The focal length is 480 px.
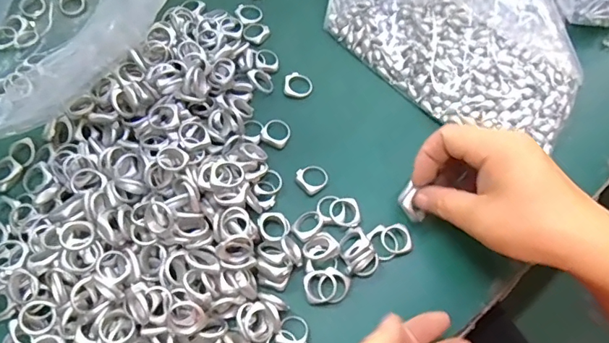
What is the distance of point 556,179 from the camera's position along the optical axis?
266 mm

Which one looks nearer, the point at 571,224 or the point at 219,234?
the point at 571,224

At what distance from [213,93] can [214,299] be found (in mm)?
168

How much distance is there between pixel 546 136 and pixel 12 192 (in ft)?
1.300

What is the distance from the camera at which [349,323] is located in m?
0.313

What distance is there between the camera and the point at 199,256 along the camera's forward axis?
30.9cm

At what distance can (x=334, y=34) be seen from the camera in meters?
0.418

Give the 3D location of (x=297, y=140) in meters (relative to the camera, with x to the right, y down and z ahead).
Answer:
(-0.005, -0.025, 0.375)

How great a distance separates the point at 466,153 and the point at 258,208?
14.5 cm

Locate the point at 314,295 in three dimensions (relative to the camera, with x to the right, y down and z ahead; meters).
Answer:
(0.007, 0.083, 0.317)

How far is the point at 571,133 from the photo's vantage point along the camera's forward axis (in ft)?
1.227

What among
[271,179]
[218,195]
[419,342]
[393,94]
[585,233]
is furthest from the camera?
[393,94]

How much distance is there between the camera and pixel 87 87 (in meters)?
0.371

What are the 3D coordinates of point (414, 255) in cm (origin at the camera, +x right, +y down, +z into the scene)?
(7.7, 5.8, 33.2)

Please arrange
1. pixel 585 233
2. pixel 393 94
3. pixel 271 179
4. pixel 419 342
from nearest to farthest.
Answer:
pixel 585 233 < pixel 419 342 < pixel 271 179 < pixel 393 94

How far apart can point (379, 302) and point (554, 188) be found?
0.131m

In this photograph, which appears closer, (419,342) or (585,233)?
(585,233)

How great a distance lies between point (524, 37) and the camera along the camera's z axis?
1.285 ft

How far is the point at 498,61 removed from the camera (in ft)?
1.238

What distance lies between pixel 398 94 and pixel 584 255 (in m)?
0.188

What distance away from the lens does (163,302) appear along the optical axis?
0.297 meters

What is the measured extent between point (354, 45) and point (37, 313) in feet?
1.017

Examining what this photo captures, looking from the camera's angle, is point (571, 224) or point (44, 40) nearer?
point (571, 224)
